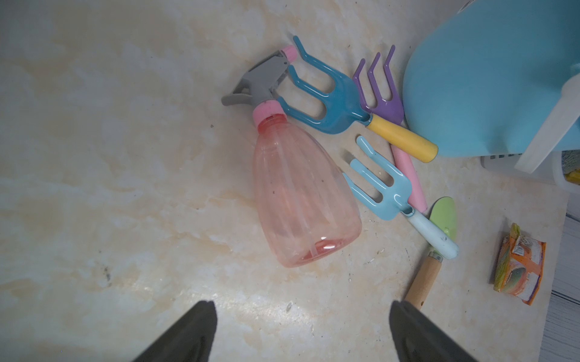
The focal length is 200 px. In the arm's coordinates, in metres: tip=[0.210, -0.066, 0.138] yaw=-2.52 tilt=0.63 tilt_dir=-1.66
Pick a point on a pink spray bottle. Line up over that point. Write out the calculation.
Pink spray bottle: at (309, 215)
Where the gripper would land: (244, 242)
Error right in the picture ≈ 0.033 m
Error up in the picture ≈ 0.033 m
Picture right, in the arm's axes = (cos(yaw), sin(yaw)) = (cos(-2.52), sin(-2.52)) = (-0.813, -0.582)
Picture up, in the arm's axes = (-sin(yaw), cos(yaw)) = (0.582, -0.813)
Move = error right × picture right + error up × picture up = 0.033 × (-0.813, -0.582) + 0.033 × (0.582, -0.813) = (-0.008, -0.046) m
Goal = tip + move = (0.210, -0.066) + (-0.008, -0.046) = (0.202, -0.112) m
Distance to move = √((-0.008)² + (-0.046)²) = 0.047 m
Already lined up (within 0.02 m)? 0.047 ≥ 0.02, so no
